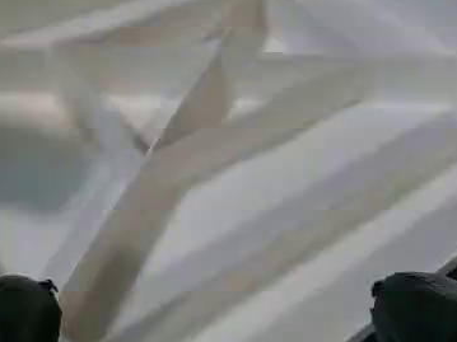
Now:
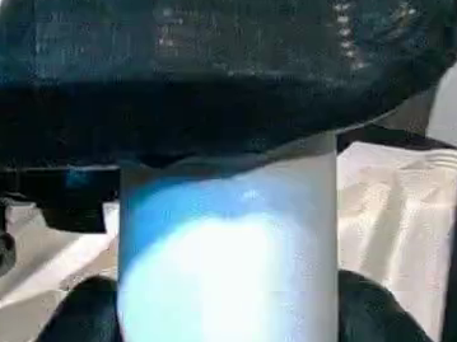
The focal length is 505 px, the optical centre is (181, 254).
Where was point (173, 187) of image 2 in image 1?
out of view
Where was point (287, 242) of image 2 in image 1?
out of view
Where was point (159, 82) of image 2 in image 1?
out of view
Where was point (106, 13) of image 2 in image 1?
out of view
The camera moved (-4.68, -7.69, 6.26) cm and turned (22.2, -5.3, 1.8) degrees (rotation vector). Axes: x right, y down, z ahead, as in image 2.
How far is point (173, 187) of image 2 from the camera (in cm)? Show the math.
In image 1: out of view, so can't triangulate
Depth: about 8.1 cm
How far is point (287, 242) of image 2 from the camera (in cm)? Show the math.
In image 1: out of view, so can't triangulate
Depth: about 8.1 cm
